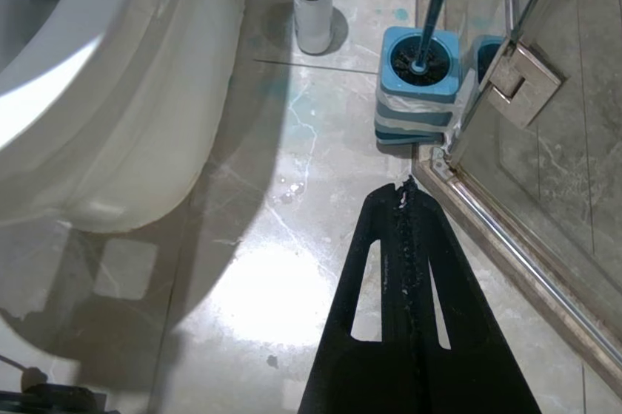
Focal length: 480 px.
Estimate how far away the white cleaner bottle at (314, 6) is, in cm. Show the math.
Physical span: about 5.8 cm
Opposite edges: (293, 6), (332, 6)
Apparent span = 332 - 293 = 39 px
Depth = focal length * physical span / apparent span = 480 * 5.8 / 39 = 71.4 cm
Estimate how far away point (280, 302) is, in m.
0.67
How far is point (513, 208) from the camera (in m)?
0.63
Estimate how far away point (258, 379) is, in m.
0.64
